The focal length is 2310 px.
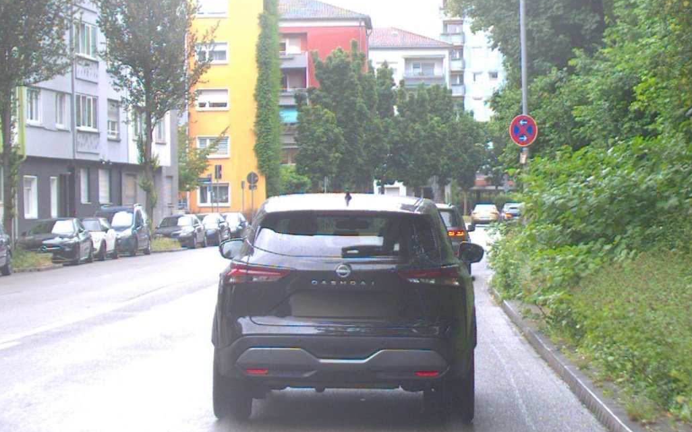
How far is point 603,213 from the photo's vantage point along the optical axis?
25181 millimetres

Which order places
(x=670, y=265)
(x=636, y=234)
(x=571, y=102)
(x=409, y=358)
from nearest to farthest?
(x=409, y=358), (x=670, y=265), (x=636, y=234), (x=571, y=102)

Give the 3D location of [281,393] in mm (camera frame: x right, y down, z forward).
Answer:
(-417, 1146, 14975)

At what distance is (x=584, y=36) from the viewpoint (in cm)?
5762

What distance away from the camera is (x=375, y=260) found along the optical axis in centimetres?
1494

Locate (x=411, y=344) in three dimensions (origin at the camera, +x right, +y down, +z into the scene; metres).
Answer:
(0.42, 0.82, 14.96)

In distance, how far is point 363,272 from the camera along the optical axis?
15.0 metres

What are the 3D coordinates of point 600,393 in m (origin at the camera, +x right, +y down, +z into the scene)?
(2.04, 1.41, 18.46)

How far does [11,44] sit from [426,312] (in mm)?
49777

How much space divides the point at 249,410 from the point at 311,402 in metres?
0.41

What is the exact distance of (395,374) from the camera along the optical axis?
14887mm

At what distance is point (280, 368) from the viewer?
1492 centimetres

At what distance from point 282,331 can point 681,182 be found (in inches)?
405

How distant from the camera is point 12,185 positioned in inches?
3100

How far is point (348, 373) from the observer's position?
1490cm

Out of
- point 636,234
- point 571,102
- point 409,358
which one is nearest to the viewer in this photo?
point 409,358

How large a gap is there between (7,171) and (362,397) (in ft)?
212

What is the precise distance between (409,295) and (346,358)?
57cm

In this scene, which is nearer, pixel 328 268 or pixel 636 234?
pixel 328 268

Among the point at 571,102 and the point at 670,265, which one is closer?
the point at 670,265

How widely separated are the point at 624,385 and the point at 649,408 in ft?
9.99

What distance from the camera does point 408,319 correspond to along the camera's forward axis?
14992 mm
